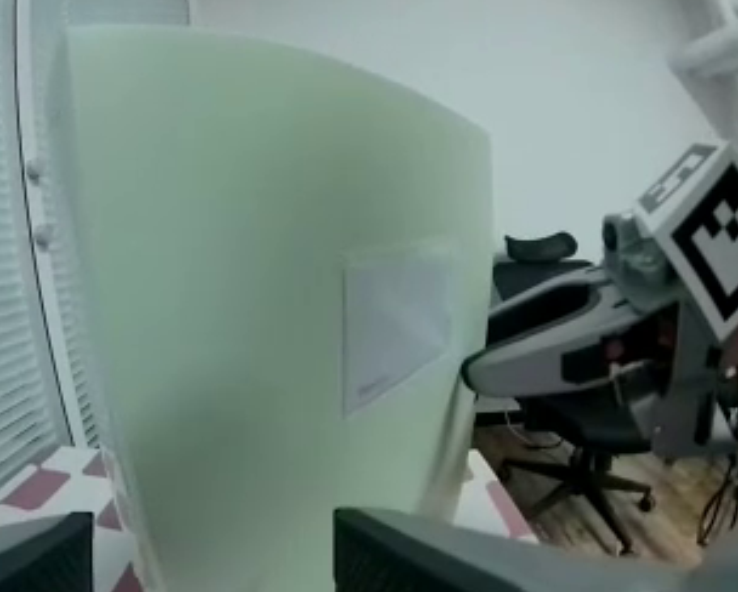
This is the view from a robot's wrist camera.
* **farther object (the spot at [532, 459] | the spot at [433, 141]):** The spot at [532, 459].
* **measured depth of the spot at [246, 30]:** 164.1 centimetres.
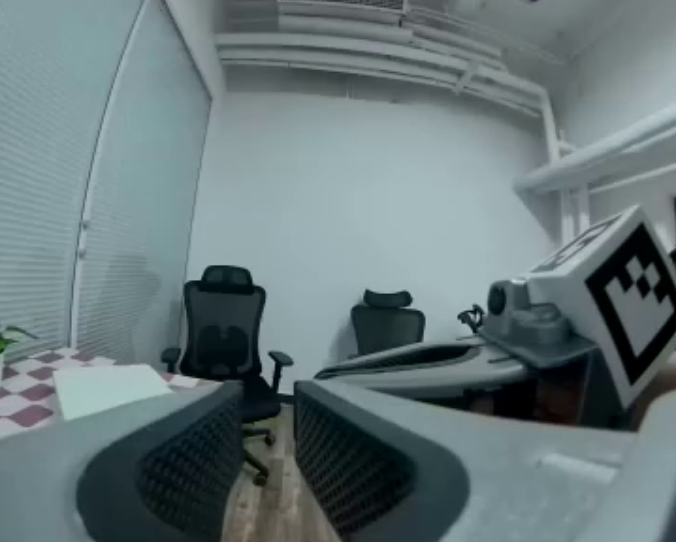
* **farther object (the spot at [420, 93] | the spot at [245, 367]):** The spot at [420, 93].
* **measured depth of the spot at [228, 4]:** 164.9 centimetres.
